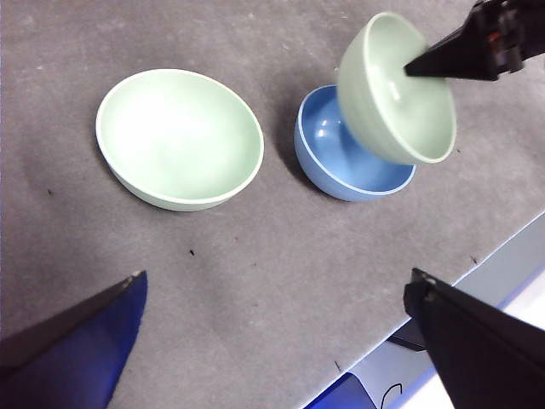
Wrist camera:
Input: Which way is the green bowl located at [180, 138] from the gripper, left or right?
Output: left
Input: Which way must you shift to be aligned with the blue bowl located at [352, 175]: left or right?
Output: right
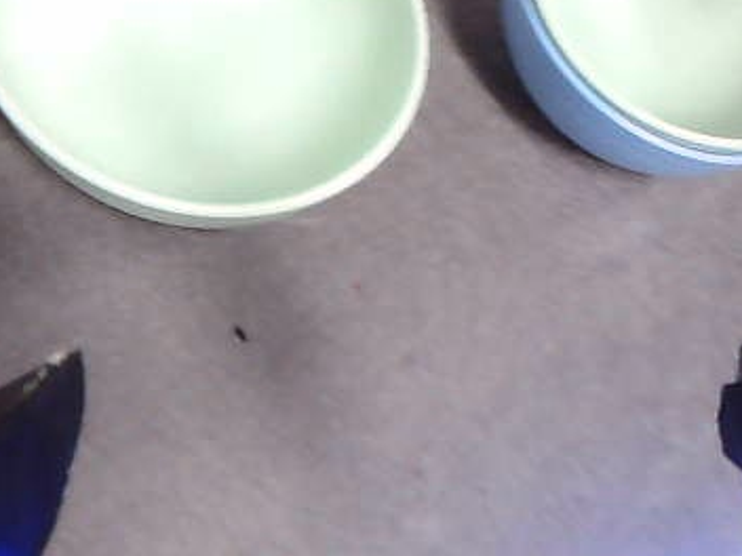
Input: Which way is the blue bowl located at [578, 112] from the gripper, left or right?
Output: right
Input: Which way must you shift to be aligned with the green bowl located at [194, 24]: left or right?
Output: left
